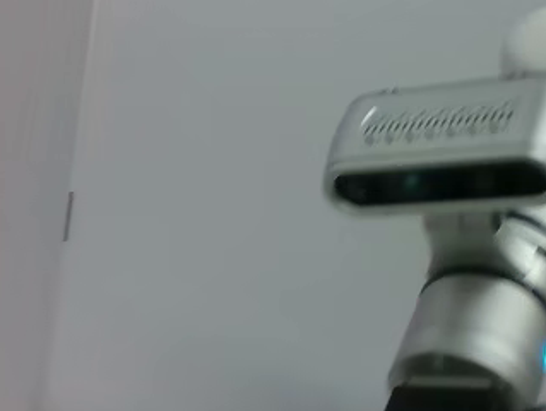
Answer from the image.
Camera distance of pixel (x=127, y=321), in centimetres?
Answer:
About 87.2 centimetres.
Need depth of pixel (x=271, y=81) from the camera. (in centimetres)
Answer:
83.1 centimetres or so.
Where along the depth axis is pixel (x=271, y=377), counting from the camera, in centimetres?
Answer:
86.6 centimetres from the camera.
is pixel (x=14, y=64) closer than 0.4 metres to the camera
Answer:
no
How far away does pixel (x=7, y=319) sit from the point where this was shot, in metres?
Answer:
I'd say 0.800 metres.
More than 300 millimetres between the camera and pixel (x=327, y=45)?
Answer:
yes
